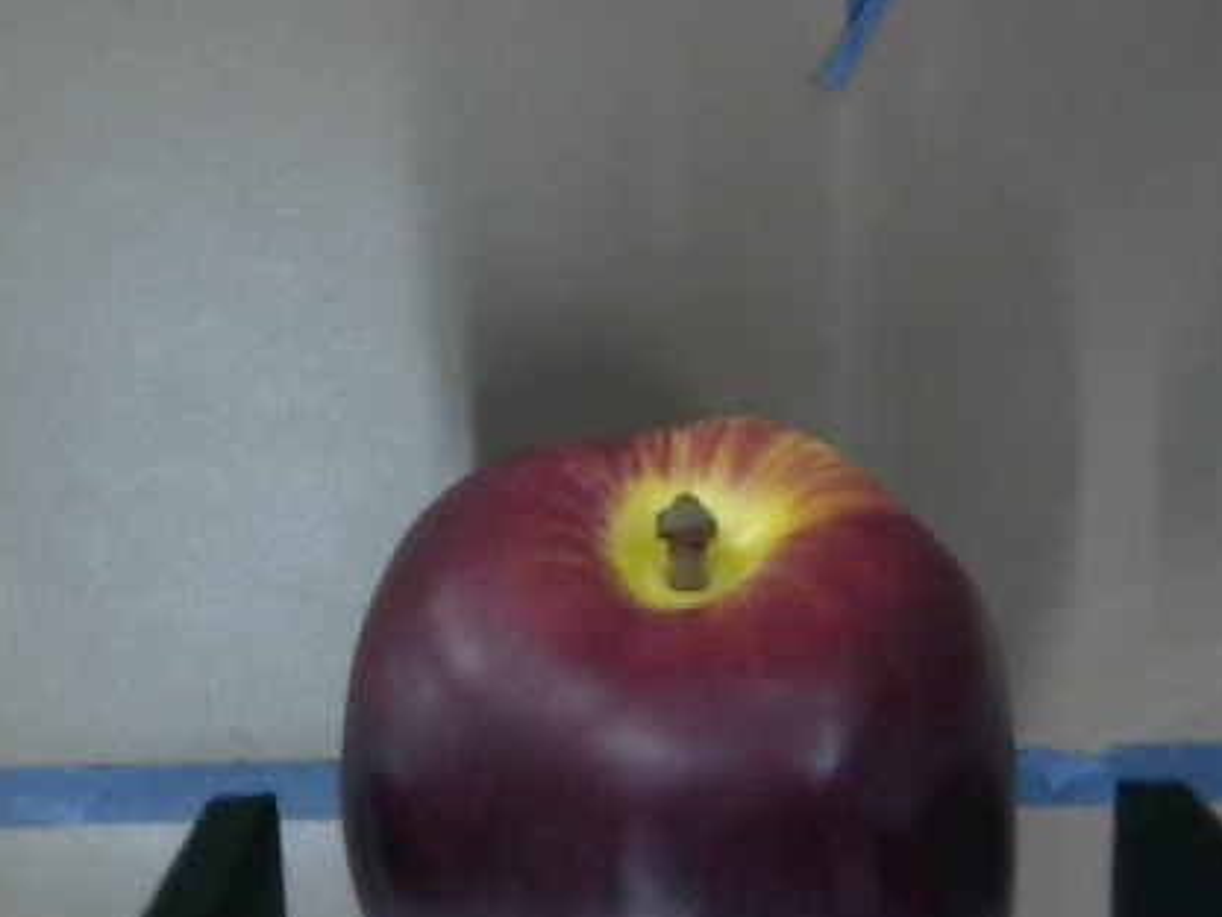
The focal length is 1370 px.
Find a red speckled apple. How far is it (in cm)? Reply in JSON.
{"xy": [677, 765], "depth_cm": 13.1}
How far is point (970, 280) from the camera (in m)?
0.177
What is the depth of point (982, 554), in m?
0.187
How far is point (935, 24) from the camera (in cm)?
16.9
